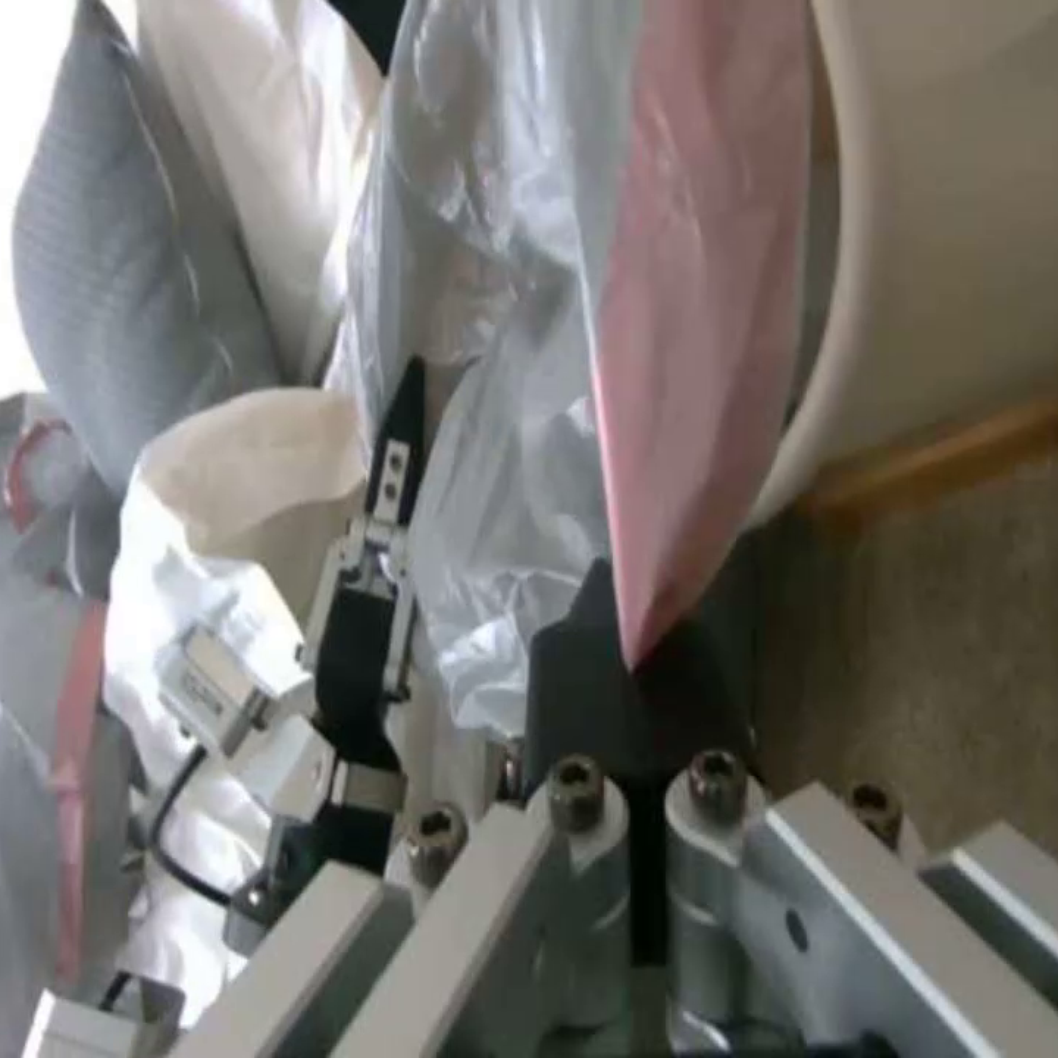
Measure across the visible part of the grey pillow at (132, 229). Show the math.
True span ~ 21.1 cm
Endpoints: (16, 291), (208, 189)
Span in pixels = sqrt((208 - 16)**2 + (291 - 189)**2) = 217 px
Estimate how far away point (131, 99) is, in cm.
61.6
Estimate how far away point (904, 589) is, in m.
0.691
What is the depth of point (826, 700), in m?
0.740
